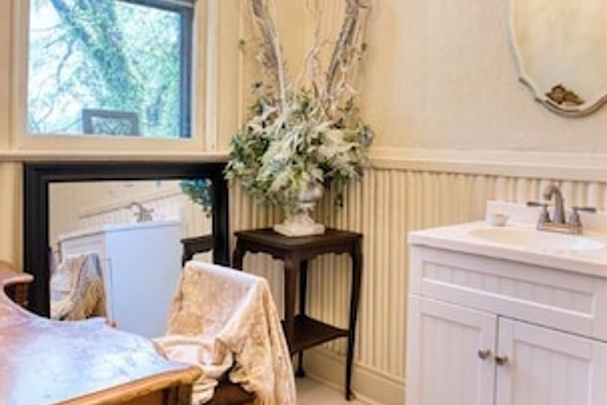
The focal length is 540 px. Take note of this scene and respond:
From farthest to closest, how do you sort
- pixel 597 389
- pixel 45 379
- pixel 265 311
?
1. pixel 265 311
2. pixel 597 389
3. pixel 45 379

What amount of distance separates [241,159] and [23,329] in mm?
1441

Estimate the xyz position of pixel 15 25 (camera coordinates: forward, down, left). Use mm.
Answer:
(2244, -669, 1029)

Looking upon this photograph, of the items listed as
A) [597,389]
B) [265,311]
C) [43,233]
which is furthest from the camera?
[43,233]

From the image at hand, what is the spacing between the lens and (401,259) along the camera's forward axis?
2.52m

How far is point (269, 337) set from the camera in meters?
1.74

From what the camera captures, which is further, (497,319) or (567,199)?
(567,199)

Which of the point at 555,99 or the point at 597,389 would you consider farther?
the point at 555,99

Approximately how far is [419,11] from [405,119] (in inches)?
19.5

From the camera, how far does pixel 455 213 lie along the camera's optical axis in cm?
226

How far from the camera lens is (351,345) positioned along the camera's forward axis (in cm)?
272

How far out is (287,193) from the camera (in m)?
2.60

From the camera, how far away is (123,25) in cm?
255

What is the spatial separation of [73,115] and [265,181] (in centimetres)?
80

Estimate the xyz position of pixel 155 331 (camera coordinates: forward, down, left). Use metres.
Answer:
(2.73, 0.57, 0.62)

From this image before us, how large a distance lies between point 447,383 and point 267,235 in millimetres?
1206

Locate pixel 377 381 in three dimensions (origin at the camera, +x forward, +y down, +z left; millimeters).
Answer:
(2666, 846, -376)

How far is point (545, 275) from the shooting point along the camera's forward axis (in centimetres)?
142

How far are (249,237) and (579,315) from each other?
1643 millimetres

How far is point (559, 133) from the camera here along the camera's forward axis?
1.87m

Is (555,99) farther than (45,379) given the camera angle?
Yes

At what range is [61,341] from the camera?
4.14 ft

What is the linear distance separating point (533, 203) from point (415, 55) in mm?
882
